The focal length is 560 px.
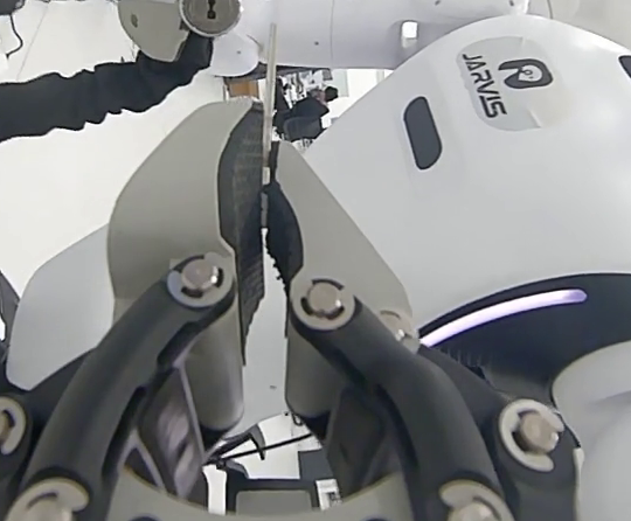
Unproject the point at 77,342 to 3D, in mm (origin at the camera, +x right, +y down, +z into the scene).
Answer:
(-211, 74, 500)

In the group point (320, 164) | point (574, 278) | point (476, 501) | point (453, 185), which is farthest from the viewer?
point (320, 164)

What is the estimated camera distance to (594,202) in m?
0.333

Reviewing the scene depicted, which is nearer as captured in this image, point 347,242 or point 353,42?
point 347,242

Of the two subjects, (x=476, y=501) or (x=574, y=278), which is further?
(x=574, y=278)

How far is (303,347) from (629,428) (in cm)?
29.2

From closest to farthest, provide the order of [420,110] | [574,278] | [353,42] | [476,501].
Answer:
[476,501]
[574,278]
[420,110]
[353,42]

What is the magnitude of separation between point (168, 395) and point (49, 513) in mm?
27

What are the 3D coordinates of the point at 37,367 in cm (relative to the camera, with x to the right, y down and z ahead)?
(-25.4, 9.9, 51.6)

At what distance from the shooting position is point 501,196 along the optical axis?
34.9cm

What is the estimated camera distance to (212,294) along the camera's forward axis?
91 millimetres

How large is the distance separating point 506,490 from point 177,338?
4.8 centimetres

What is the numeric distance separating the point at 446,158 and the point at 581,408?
0.550 ft

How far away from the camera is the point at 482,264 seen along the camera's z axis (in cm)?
35.6

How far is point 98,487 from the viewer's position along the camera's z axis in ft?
0.219

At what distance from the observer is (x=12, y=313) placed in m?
0.976

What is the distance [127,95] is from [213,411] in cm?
18.0

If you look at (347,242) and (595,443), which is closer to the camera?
(347,242)

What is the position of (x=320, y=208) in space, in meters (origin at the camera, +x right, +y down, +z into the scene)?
(0.001, -0.010, 0.111)

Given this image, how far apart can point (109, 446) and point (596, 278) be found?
1.045ft

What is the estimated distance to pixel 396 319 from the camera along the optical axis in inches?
3.72

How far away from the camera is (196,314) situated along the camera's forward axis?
89mm

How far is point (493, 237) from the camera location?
0.351 metres
